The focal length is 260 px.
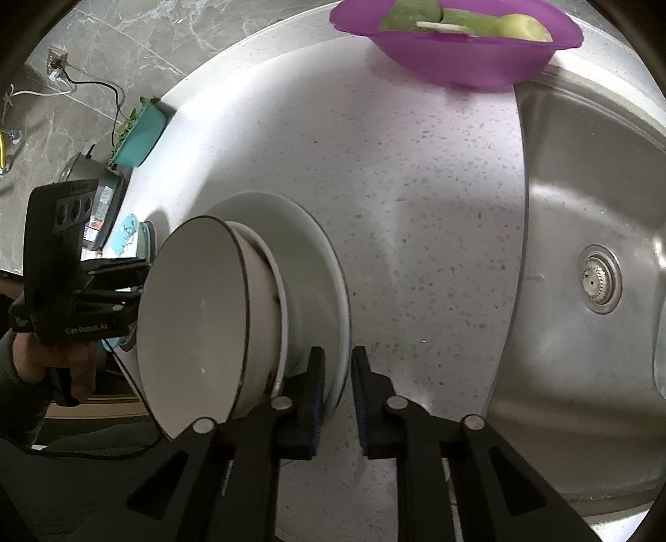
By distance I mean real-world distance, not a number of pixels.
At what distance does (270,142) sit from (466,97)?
18.1 cm

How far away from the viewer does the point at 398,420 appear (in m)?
0.071

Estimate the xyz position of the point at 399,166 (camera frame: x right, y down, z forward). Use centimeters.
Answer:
(4.5, -7.9, 15.3)

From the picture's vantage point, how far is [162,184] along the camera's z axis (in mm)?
326

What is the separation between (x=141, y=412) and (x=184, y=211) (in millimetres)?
1623

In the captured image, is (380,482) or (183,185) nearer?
(380,482)

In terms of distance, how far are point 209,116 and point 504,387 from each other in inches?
22.90

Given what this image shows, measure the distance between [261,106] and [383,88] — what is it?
0.153 meters

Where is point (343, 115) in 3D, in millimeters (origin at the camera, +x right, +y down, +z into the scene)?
(10, -146, 183)

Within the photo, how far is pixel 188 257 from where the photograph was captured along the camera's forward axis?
130 mm

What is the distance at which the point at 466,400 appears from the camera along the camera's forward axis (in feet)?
0.366

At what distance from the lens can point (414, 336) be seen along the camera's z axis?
0.130 m

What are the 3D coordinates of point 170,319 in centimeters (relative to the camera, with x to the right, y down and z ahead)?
(-10.5, 2.2, 14.1)

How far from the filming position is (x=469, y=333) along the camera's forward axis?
0.118 meters

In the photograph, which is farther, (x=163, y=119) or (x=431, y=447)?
(x=163, y=119)

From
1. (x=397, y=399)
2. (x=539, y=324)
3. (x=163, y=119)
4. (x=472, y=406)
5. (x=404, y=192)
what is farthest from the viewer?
(x=163, y=119)

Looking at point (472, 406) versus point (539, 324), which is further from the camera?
point (539, 324)

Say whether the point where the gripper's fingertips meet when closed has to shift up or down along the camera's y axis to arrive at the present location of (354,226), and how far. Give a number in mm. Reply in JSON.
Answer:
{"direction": "up", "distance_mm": 75}

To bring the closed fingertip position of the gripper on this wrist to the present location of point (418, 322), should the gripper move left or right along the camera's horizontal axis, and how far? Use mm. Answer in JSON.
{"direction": "right", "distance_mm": 46}

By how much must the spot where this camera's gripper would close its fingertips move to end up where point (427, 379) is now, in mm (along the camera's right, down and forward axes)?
(50, 13, -6)

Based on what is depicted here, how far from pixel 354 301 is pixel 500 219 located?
0.100 meters

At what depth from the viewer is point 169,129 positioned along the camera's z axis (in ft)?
1.323

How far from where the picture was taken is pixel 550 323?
249mm

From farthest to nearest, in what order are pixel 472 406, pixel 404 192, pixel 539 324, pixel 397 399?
pixel 539 324, pixel 404 192, pixel 472 406, pixel 397 399

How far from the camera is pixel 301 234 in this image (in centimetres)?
12.5

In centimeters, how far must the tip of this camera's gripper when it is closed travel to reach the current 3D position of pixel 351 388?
2.7

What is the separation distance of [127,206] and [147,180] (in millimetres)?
104
